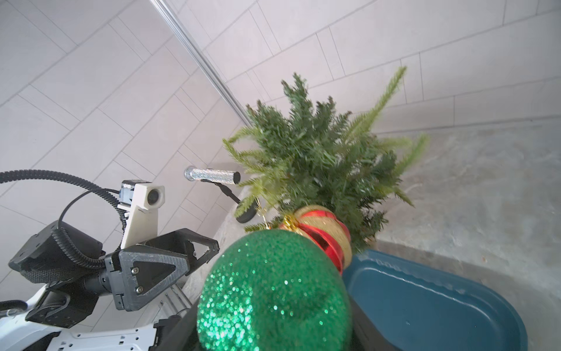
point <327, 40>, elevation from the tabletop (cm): 29.5
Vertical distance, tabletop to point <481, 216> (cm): 0.0
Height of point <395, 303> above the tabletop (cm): 0.0
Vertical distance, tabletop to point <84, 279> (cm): 38.8
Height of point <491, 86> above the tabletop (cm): 8.2
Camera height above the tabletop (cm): 48.1
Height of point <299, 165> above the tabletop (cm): 31.1
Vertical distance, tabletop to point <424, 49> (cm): 19.9
